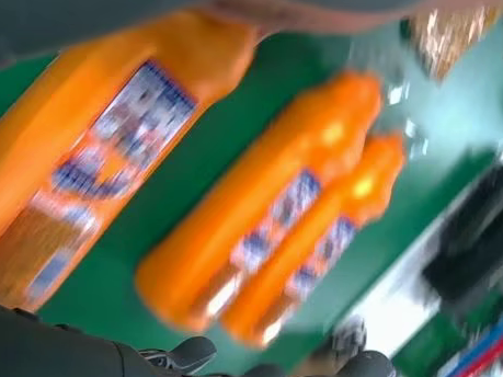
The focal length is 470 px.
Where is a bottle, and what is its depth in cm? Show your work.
Pixel: (220, 243)
Edge pixels: (156, 314), (371, 76)
Apparent span = √((371 − 156)² + (314 − 76)²) = 321 px
True span ≈ 27.8 cm
Depth = focal length × true span / apparent span = 470 × 27.8 / 321 = 40.7 cm
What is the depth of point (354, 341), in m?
0.93
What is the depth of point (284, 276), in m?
0.50
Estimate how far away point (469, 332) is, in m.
2.50
